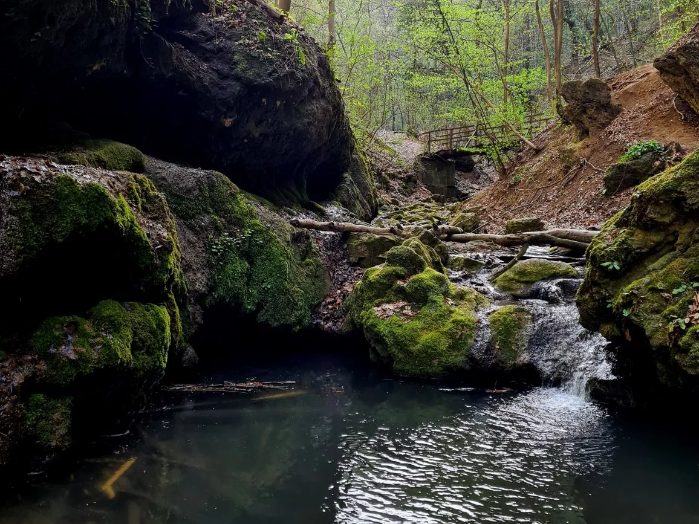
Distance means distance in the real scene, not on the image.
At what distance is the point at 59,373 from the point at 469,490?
396cm

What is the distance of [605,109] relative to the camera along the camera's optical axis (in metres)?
16.5

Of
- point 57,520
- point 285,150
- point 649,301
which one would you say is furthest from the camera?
point 285,150

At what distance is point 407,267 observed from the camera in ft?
29.5

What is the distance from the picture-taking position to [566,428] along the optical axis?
5.38 meters

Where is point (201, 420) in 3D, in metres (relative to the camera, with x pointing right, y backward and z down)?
(-1.88, -5.57, 2.03)

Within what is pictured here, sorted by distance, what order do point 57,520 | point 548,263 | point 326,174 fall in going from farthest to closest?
point 326,174, point 548,263, point 57,520

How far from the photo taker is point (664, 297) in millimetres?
4902

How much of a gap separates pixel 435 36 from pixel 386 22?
110 ft

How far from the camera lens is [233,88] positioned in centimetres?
954

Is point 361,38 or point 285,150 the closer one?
point 285,150

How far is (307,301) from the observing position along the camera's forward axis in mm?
9123

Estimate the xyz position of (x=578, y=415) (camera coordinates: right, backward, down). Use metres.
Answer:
(3.04, -5.77, 2.04)

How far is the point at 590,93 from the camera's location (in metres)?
16.7

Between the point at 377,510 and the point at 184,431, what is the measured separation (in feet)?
8.53

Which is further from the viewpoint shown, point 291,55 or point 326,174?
point 326,174

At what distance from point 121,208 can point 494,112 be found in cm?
2038

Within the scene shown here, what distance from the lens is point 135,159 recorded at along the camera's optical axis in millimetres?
7298

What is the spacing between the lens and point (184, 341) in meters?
6.67

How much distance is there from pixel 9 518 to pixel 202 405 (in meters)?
2.84

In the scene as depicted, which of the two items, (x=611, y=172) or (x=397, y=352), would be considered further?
(x=611, y=172)

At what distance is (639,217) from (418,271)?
420cm

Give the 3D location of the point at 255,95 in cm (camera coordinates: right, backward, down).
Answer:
(-216, -1005, -383)
